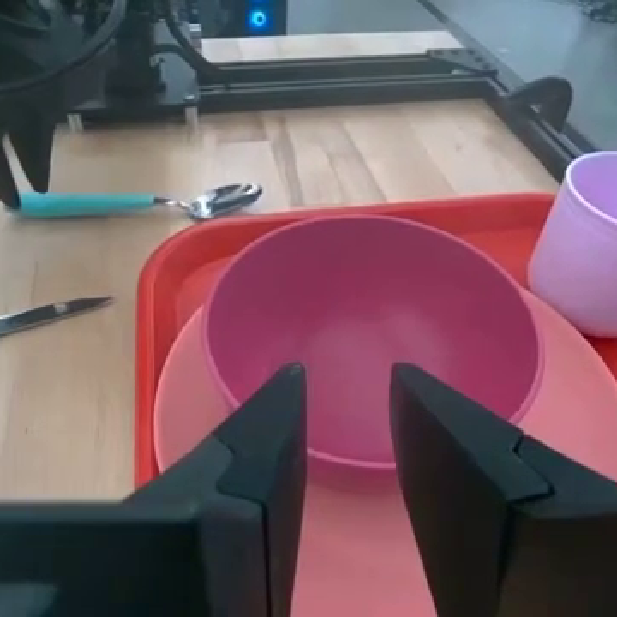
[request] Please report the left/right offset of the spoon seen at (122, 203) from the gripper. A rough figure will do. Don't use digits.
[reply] Fifteen centimetres left
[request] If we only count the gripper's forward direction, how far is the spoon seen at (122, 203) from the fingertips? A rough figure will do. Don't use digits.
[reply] Thirty-four centimetres
